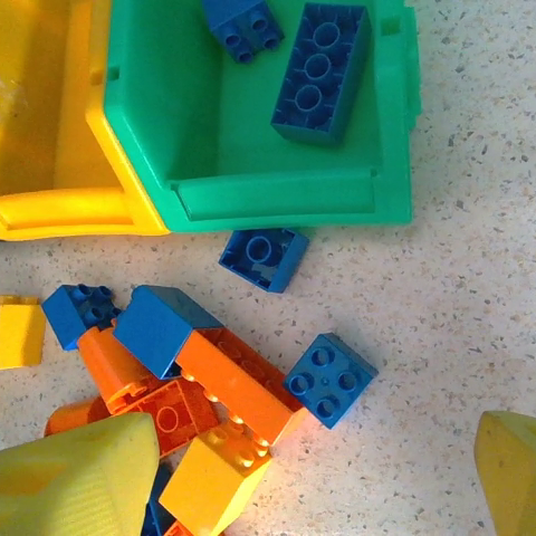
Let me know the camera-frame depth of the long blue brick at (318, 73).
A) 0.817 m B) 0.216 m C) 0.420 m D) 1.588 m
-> B)
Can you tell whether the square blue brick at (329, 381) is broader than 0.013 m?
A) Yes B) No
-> A)
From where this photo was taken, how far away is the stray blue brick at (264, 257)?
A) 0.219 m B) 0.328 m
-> A)
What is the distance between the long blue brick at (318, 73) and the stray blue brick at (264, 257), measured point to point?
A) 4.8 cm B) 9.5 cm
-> B)
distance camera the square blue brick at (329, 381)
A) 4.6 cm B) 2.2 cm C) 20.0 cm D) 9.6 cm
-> C)
